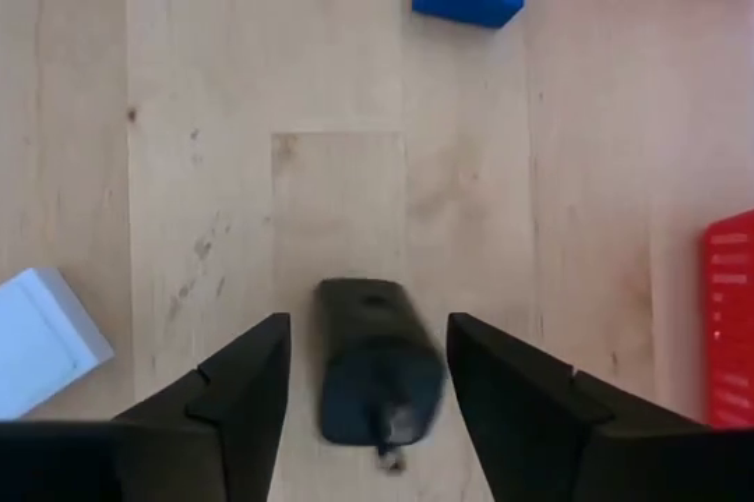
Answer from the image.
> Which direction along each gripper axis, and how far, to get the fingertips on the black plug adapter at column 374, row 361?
Right by 0.0 inches; down by 0.1 inches; back by 0.4 inches
